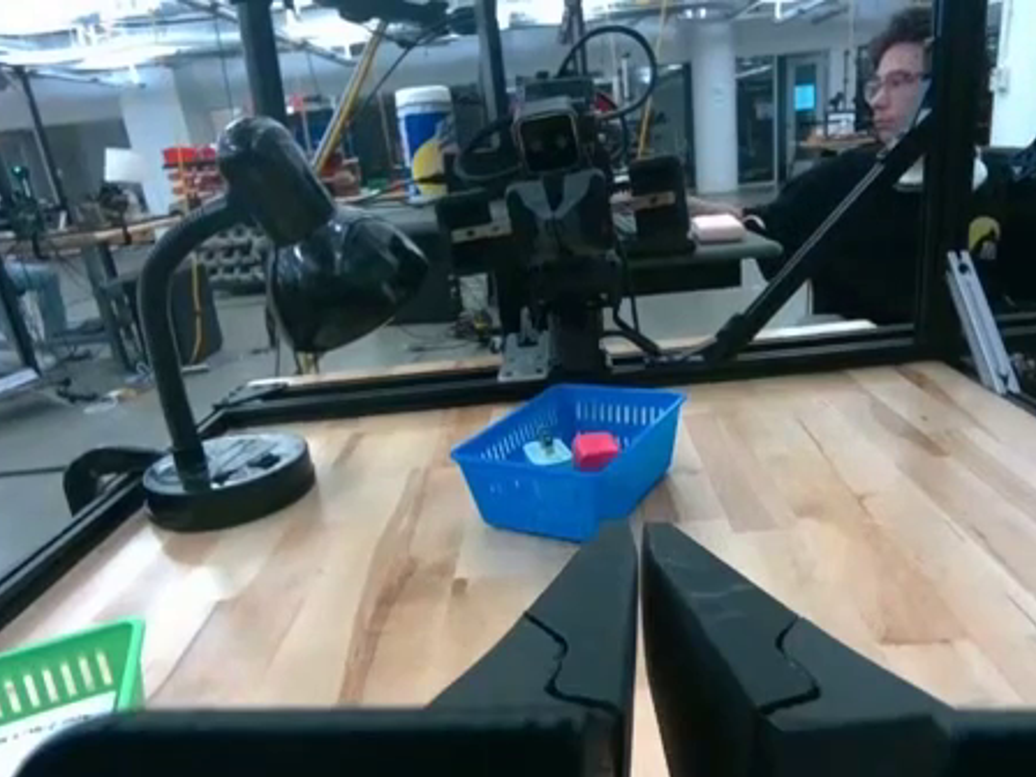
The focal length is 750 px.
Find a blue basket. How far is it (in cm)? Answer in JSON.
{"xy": [553, 500], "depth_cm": 49.3}
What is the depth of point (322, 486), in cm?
61.9
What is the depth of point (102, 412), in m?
3.06
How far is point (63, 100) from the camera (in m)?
3.49
